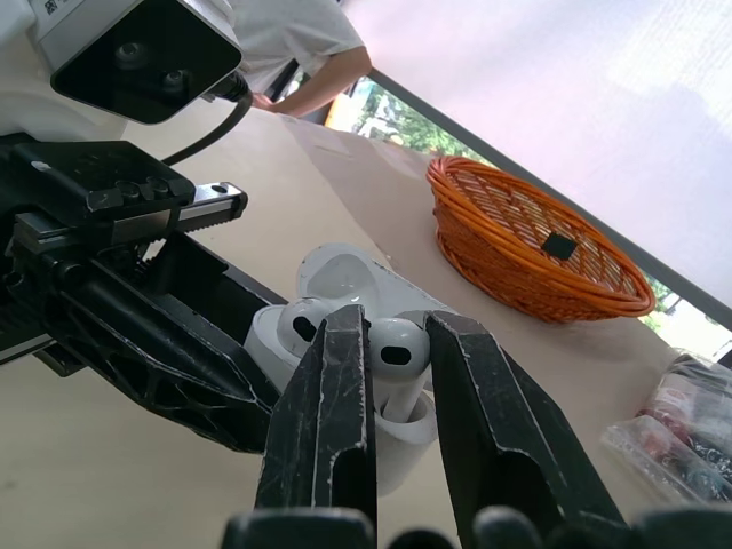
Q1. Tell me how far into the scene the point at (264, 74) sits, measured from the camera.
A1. The depth is 48.3 inches.

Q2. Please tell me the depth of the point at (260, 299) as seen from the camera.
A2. Approximately 4.9 inches.

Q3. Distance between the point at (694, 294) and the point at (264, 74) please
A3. That's roughly 44.2 inches.

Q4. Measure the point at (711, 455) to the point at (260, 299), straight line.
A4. Approximately 13.2 inches.

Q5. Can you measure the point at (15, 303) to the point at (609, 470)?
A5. Roughly 12.7 inches in a straight line.

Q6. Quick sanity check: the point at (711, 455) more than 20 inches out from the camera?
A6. nope

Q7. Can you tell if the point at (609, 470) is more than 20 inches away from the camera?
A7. nope

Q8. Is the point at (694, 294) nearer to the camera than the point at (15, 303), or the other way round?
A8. Going with the point at (15, 303).

